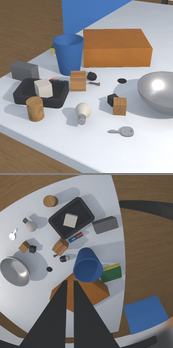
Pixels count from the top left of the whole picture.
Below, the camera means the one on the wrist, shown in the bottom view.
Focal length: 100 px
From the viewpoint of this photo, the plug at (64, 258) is 34.8 centimetres away.
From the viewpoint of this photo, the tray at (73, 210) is 28.4 centimetres away.
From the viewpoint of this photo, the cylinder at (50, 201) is 22.8 centimetres away.
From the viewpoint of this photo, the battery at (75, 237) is 31.9 centimetres away.
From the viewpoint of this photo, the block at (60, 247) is 30.1 centimetres away.
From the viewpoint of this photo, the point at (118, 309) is 58.5 centimetres away.
